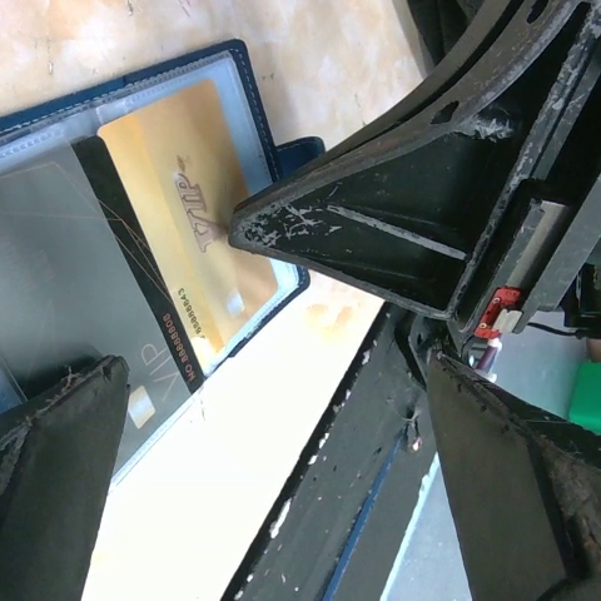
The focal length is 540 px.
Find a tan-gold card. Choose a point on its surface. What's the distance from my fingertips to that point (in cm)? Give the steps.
Where the fingertips would meet: at (275, 371), depth ≈ 14.9 cm
Tan-gold card: at (168, 143), depth ≈ 17.0 cm
Ahead = object depth - fingertip depth = 17.0 - 14.9 = 2.1 cm
Right of the fingertips ≈ -3.4 cm
Down from the fingertips ≈ -6.9 cm
Total distance = √(ahead² + right² + down²) = √(2.1² + (-3.4)² + (-6.9)²) = 8.0 cm
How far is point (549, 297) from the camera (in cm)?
16.2
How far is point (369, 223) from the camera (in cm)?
17.5
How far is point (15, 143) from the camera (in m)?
0.133
